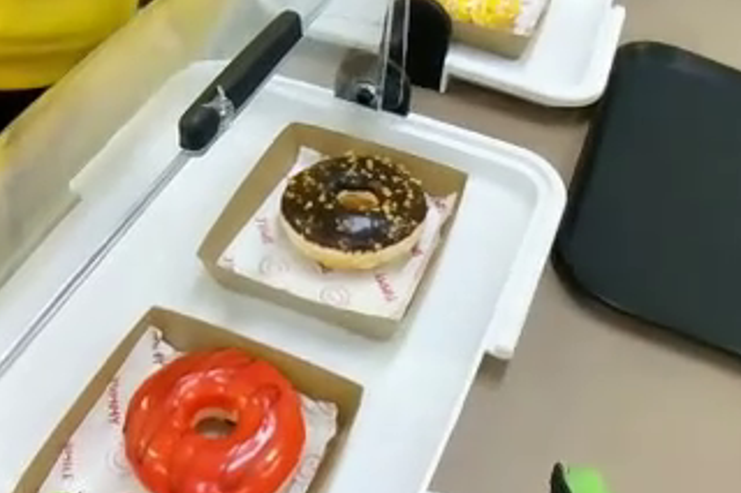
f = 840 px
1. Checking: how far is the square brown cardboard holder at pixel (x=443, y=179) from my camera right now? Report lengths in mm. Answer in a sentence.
From the lens, the square brown cardboard holder at pixel (x=443, y=179) is about 557 mm away.
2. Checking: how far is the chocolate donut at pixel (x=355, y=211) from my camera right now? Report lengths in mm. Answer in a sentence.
From the lens, the chocolate donut at pixel (x=355, y=211) is about 513 mm away.
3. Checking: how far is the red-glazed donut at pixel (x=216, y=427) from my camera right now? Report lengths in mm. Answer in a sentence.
From the lens, the red-glazed donut at pixel (x=216, y=427) is about 425 mm away.
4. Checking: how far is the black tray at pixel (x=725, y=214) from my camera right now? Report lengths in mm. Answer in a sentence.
From the lens, the black tray at pixel (x=725, y=214) is about 567 mm away.
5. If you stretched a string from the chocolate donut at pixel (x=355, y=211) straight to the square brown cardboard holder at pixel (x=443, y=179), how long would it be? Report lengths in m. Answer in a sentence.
Going straight from the chocolate donut at pixel (x=355, y=211) to the square brown cardboard holder at pixel (x=443, y=179) covers 0.083 m.
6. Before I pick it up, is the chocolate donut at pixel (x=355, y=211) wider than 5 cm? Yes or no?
yes
